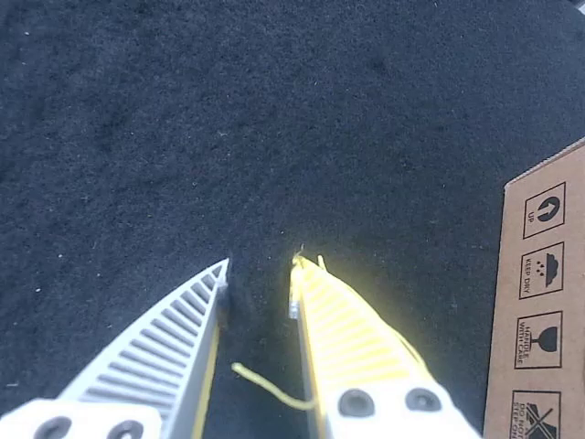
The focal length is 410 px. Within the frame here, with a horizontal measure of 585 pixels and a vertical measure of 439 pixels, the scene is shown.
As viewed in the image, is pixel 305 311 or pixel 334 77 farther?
pixel 334 77

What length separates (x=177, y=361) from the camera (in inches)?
3.78

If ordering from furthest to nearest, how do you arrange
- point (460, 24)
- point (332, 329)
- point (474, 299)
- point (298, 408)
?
point (460, 24)
point (474, 299)
point (298, 408)
point (332, 329)

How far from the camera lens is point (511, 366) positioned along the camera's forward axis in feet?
0.595

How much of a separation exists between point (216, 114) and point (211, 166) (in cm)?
3.1

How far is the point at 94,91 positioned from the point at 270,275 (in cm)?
12.0

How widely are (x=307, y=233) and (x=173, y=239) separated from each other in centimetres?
6.2

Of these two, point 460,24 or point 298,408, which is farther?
point 460,24

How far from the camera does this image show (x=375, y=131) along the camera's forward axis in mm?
237

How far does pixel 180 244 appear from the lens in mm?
180

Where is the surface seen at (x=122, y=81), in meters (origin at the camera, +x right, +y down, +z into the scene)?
(-0.078, -0.065, 0.205)

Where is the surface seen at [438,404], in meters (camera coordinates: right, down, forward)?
(0.029, 0.036, 0.079)

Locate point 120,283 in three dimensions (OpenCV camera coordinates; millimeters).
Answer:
(-65, 28, 168)

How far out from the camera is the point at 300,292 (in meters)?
0.130

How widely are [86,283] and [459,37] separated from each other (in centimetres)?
28.2

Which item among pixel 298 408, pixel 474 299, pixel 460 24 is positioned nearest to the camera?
pixel 298 408

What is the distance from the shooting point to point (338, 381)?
0.090 metres

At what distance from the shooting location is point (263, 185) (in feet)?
0.666

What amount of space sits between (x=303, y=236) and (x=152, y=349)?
110mm

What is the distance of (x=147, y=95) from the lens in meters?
0.206

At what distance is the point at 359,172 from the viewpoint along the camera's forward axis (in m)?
0.222

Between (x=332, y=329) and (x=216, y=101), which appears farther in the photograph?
(x=216, y=101)

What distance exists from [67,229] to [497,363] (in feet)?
0.645
